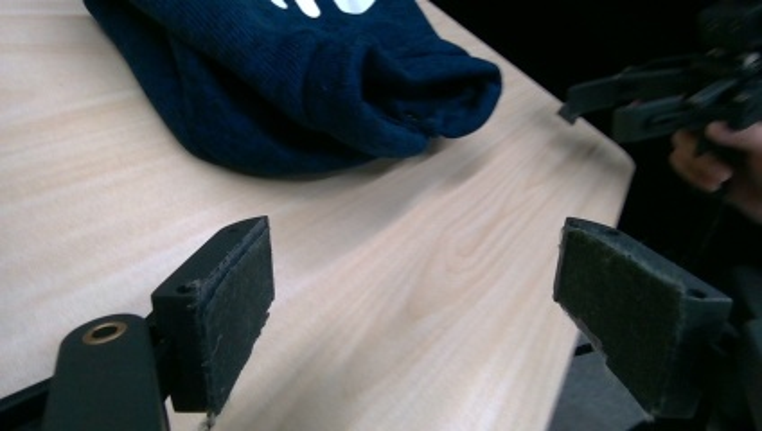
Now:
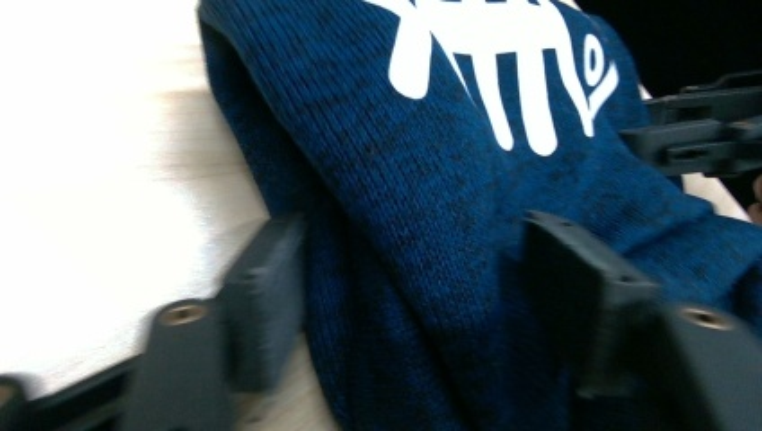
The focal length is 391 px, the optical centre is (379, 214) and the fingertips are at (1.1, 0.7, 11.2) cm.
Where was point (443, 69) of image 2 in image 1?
out of view
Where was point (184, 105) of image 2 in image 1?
[61, 21]
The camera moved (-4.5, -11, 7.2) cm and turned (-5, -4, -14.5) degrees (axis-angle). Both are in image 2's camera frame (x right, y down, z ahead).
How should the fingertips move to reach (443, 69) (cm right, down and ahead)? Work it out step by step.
In image 1: out of view, so can't triangulate
Depth ≈ 8.0 cm
Right of the camera = (x − centre x) × depth ÷ focal length = (443 − 379) × 8.0 ÷ 391 = 1.3 cm
Down from the camera = (y − centre y) × depth ÷ focal length = (69 − 214) × 8.0 ÷ 391 = -3.0 cm
Offset = (right, down, depth) − fingertips = (1.3, -3.0, 8.0) − (1.1, 0.7, 11.2) = (0.2, -3.7, -3.2) cm
Between the fingers? no
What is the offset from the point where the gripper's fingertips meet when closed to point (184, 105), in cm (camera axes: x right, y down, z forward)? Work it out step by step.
In image 1: (61, 21)
Lens distortion: small
Without the rotation = (61, 21) rotated by (5, 4, 14.5) degrees = (149, -85)
Parallax in y = -85 − 105 = -190 px
Pixels from centre = -85 − 214 = -299 px
Depth = (focal length × move down − pixels from centre × move ahead) ÷ parallax = (391 × (-11) − (-299) × 7.2) ÷ (-190) = (-4301 − (-2152.8)) ÷ (-190) = -2148.2 ÷ (-190) = 11.3 cm
Right of the camera = (x − centre x) × depth ÷ focal length = (184 − 379) × 11.3 ÷ 391 = -5.6 cm
Down from the camera = (y − centre y) × depth ÷ focal length = (105 − 214) × 11.3 ÷ 391 = -3.2 cm
Offset = (right, down, depth) − fingertips = (-5.6, -3.2, 11.3) − (1.1, 0.7, 11.2) = (-6.7, -3.9, 0.1) cm
Between the fingers? no
